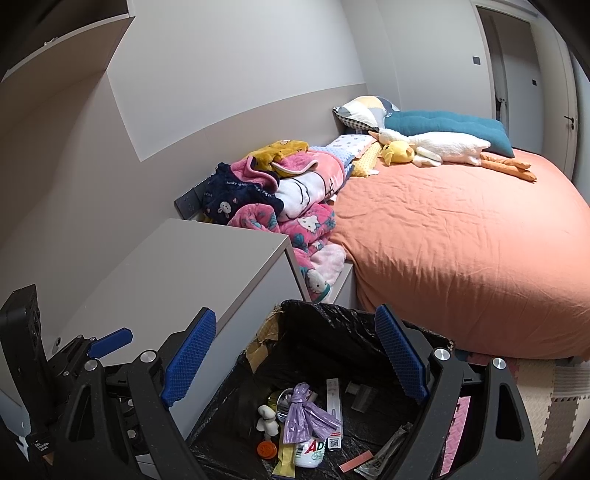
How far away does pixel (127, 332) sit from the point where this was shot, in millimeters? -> 189 millimeters
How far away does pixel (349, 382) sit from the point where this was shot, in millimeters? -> 419 millimeters
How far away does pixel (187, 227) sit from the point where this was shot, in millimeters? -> 563 millimeters
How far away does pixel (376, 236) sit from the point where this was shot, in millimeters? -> 764 millimeters
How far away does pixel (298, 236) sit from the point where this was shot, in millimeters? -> 697 millimeters
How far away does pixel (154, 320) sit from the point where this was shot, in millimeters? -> 326 millimeters
